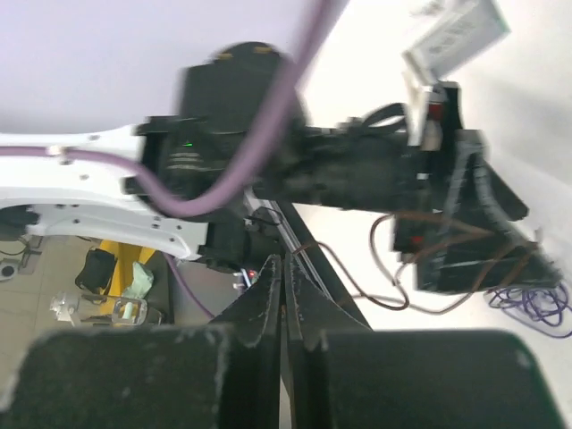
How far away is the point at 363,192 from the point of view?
22.2 cm

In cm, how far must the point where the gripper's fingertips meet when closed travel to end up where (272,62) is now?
9.9

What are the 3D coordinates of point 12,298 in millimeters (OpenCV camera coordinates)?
(-1939, 557, 2441)

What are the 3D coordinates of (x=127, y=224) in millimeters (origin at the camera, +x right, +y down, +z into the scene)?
(-190, 6, 412)

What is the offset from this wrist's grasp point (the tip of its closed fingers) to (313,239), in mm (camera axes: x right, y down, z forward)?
(41, 14, 378)

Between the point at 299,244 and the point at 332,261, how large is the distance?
7.6cm

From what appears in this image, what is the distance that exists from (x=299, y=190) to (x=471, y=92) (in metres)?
0.280

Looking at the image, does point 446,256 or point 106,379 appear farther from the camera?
point 446,256

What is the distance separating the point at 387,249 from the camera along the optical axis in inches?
16.60

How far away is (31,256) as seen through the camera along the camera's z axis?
0.786 metres

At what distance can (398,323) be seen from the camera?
1.273 feet

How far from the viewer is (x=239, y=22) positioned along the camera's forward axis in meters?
0.633

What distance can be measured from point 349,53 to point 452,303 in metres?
0.426

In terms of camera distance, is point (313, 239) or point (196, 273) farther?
point (196, 273)

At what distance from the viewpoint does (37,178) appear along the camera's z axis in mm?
259

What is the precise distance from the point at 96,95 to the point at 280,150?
1.879 feet

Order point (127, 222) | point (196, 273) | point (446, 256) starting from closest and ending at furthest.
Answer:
point (446, 256) → point (127, 222) → point (196, 273)

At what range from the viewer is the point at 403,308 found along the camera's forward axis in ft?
1.268

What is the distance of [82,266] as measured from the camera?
9.327 ft

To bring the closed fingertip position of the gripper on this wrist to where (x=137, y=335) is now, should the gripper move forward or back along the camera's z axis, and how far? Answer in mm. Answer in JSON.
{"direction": "back", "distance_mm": 116}

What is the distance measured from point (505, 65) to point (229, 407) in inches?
17.61

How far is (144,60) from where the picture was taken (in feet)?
2.018

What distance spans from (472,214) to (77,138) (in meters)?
0.275

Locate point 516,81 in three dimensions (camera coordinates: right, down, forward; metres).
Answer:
(0.235, -0.141, 0.354)

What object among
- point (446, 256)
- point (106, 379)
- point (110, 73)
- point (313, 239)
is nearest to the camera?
point (106, 379)

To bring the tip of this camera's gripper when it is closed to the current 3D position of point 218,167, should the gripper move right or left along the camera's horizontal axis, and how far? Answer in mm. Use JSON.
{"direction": "left", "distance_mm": 43}

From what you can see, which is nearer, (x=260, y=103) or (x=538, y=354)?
(x=260, y=103)
